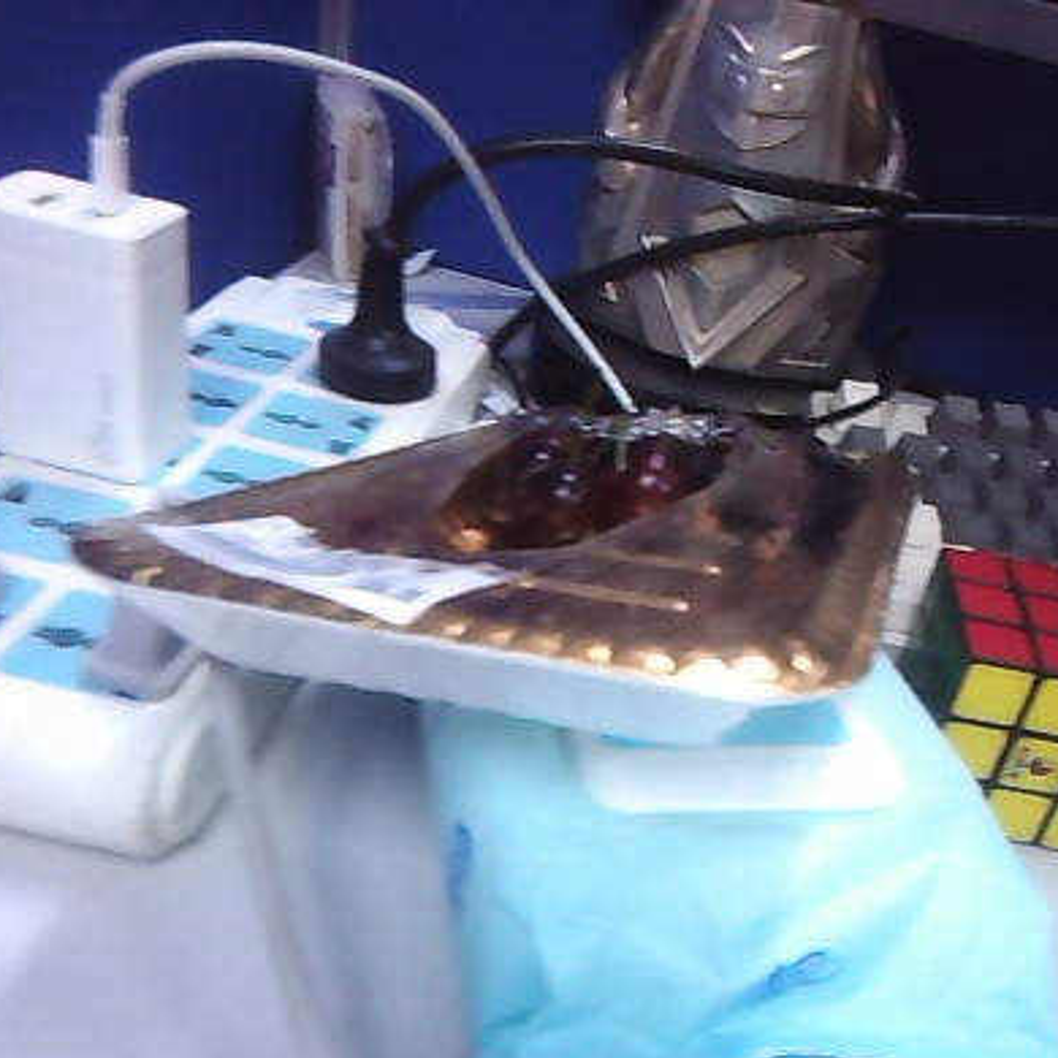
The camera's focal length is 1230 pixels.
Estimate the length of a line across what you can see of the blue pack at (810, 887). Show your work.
Real span ≈ 11.7 cm
Edges: (457, 924), (1021, 866)
Span in pixels = √((1021 − 457)² + (924 − 866)²) = 567 px
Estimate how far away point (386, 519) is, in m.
0.258
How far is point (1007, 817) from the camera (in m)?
0.336
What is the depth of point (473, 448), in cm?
31.4
